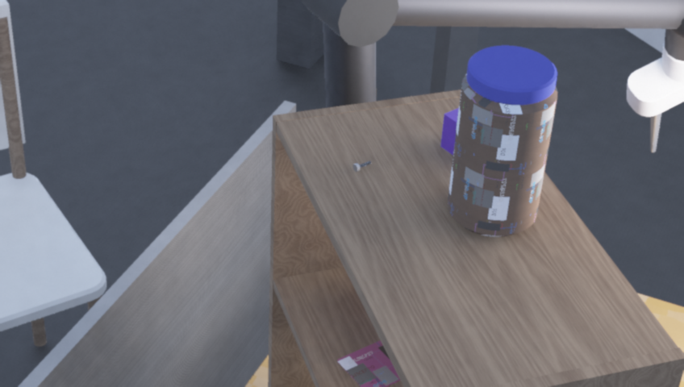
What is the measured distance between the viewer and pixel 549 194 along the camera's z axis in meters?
1.14

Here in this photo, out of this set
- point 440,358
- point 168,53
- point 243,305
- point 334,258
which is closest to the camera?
point 440,358

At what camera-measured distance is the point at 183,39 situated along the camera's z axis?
4004mm

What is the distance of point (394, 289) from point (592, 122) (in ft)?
9.20

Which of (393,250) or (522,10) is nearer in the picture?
(393,250)

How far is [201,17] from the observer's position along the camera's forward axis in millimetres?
4121

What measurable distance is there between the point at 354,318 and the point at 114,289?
1.606 ft

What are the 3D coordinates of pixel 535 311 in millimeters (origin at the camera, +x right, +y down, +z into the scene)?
(152, 92, 1009)

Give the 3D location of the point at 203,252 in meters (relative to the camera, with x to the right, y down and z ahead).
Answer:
(-0.200, 0.086, 1.864)

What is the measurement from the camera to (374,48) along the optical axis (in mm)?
1298

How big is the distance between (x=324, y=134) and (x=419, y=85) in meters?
2.68

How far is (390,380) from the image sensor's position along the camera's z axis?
121.2 cm

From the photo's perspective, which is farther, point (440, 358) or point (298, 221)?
point (298, 221)

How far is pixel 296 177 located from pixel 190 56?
107.52 inches

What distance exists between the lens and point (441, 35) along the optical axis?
2.77 metres

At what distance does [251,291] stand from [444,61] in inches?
36.26

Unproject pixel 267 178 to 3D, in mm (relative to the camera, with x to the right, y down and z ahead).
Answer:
(-117, -23, 2015)

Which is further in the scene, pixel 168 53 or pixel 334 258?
pixel 168 53

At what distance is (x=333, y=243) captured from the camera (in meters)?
1.08

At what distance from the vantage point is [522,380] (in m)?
0.95

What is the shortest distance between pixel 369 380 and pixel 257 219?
843 mm

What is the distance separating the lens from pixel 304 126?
1.20m

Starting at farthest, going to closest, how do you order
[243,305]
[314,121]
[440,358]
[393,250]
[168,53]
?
[168,53], [243,305], [314,121], [393,250], [440,358]
